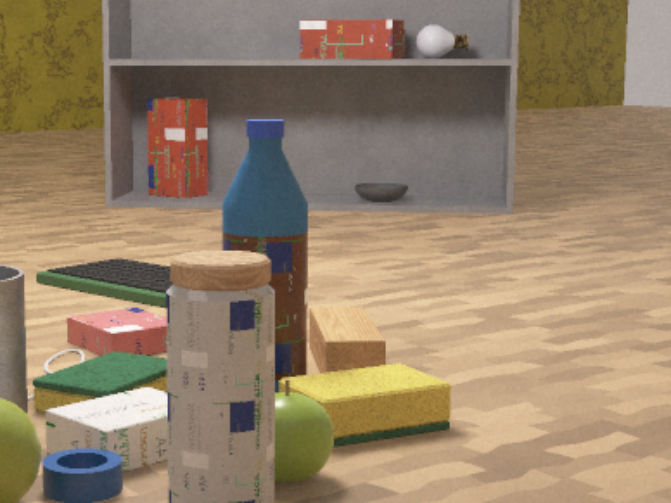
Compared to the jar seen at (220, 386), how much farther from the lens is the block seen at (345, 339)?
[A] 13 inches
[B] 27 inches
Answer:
A
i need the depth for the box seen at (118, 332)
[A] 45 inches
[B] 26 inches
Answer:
A
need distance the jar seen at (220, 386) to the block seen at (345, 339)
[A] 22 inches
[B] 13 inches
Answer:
B
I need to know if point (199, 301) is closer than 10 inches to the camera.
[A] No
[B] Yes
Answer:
A
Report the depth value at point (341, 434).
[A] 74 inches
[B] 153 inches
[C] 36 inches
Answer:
C
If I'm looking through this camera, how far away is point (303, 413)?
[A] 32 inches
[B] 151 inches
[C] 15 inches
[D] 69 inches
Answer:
A
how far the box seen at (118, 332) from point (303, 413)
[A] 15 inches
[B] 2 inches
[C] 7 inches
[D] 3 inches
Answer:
A
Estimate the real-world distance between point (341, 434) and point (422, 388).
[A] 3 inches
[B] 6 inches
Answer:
A
